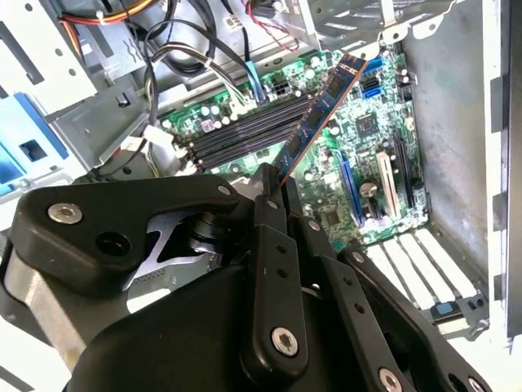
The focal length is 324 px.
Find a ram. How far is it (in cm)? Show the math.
Position in the image: (314, 121)
Endpoints: (280, 170), (357, 58)
Apparent size = sqrt((357 - 280)^2 + (170 - 58)^2) = 136 px
True size ≈ 5.9 cm
Distance = focal length * true size / apparent size = 324 * 5.9 / 136 = 14.1 cm
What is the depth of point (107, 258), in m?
0.066
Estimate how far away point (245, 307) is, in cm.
7.3
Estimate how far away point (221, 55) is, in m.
0.306
